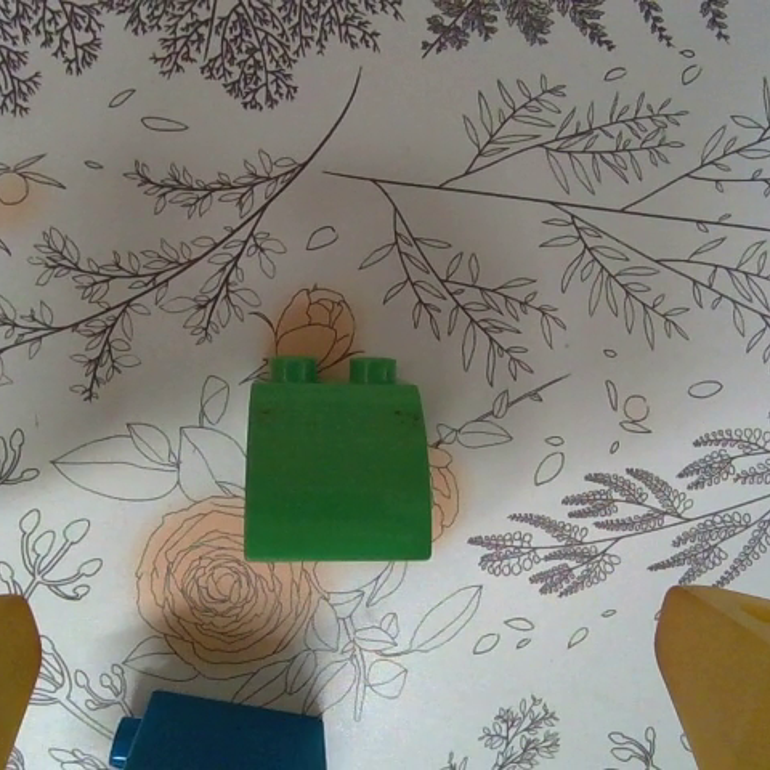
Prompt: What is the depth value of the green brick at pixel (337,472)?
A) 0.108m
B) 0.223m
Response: A)

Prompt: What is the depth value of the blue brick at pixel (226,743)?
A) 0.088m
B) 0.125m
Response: B)

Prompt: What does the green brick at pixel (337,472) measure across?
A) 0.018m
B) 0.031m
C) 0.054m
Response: B)

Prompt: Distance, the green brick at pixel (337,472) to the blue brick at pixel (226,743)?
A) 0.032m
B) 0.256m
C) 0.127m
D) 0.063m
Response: D)

